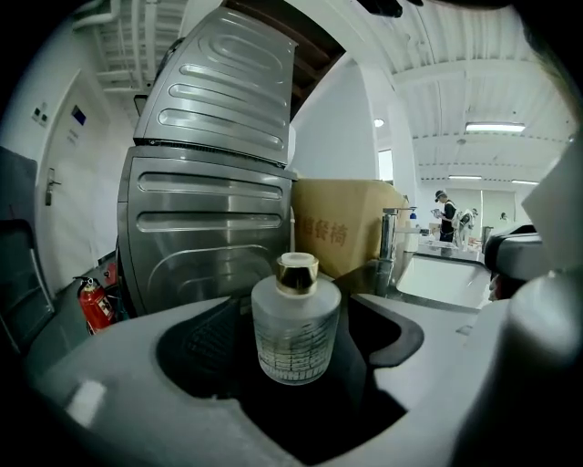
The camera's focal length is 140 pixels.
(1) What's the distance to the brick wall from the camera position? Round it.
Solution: not in this picture
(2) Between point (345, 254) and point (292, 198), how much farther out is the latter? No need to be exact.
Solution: approx. 241mm
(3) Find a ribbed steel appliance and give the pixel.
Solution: (219, 182)
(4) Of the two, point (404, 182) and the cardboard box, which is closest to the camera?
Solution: the cardboard box
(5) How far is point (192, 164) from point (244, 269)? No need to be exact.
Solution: approx. 332mm
